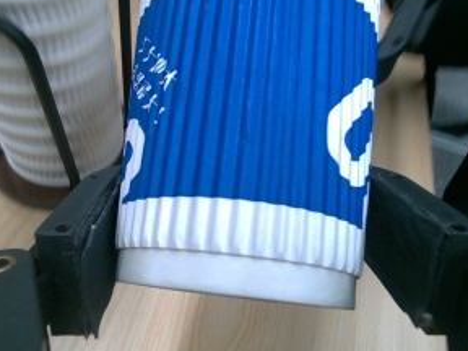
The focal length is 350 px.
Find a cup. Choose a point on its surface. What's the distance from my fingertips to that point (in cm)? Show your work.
Where the fingertips would meet: pixel (235, 192), depth: about 11.4 cm
Cup: pixel (246, 179), depth: about 6.4 cm
Ahead = object depth - fingertip depth = 6.4 - 11.4 = -5.0 cm
Right of the fingertips: about -0.2 cm
Down from the fingertips: about -0.6 cm
Distance = sqrt(ahead^2 + right^2 + down^2) = sqrt((-5.0)^2 + (-0.2)^2 + (-0.6)^2) = 5.0 cm
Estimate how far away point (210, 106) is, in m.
0.07
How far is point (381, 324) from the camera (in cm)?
20.4
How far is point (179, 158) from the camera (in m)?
0.07
